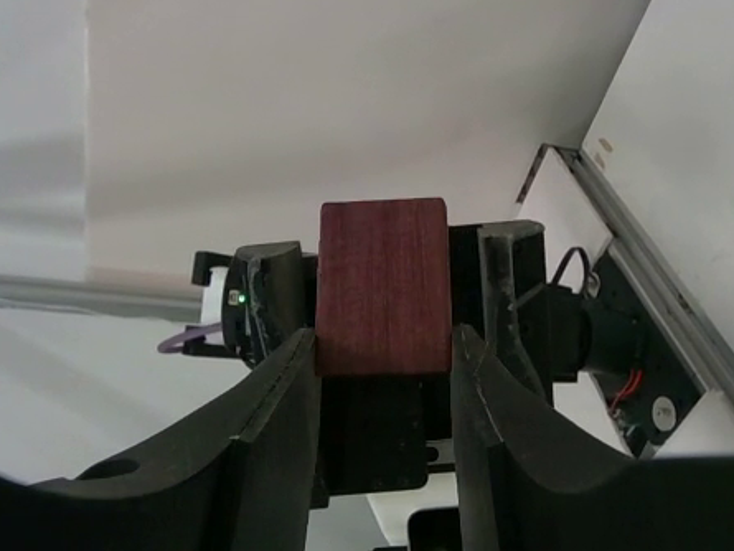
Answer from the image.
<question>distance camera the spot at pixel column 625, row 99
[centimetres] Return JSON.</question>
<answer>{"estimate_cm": 67.0}</answer>
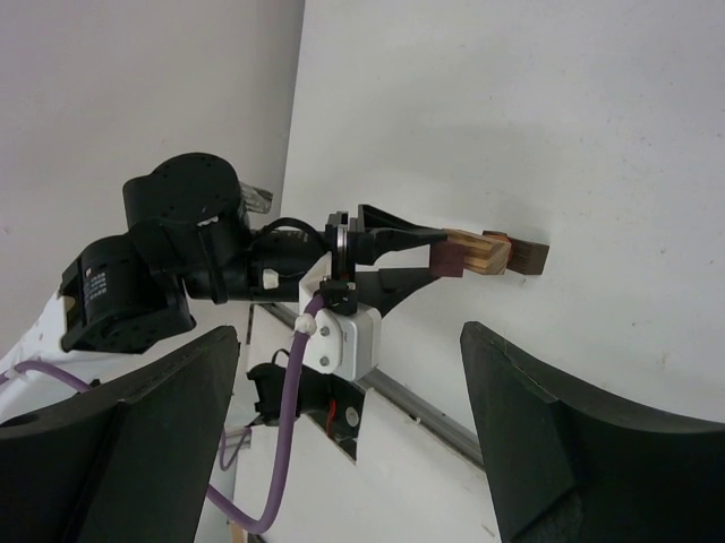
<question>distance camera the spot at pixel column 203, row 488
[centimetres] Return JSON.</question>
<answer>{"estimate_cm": 11.7}</answer>
